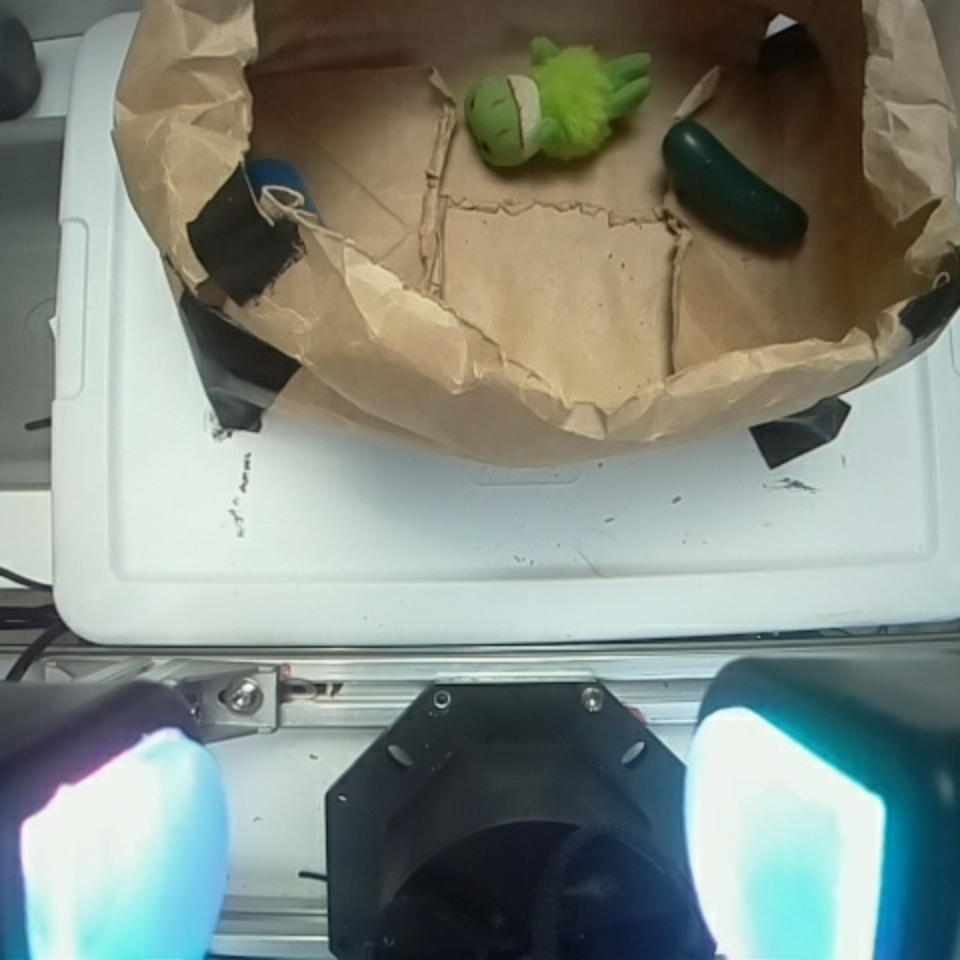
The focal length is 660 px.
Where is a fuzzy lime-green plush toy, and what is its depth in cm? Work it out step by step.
Pixel: (561, 109)
Endpoints: (467, 108), (650, 88)
Apparent size = √((650 - 467)² + (108 - 88)²) = 184 px
Physical size ≈ 7.6 cm
Distance = focal length × physical size / apparent size = 660 × 7.6 / 184 = 27.3 cm
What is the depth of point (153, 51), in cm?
18.8
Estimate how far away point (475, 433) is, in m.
0.17
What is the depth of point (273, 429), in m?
0.28
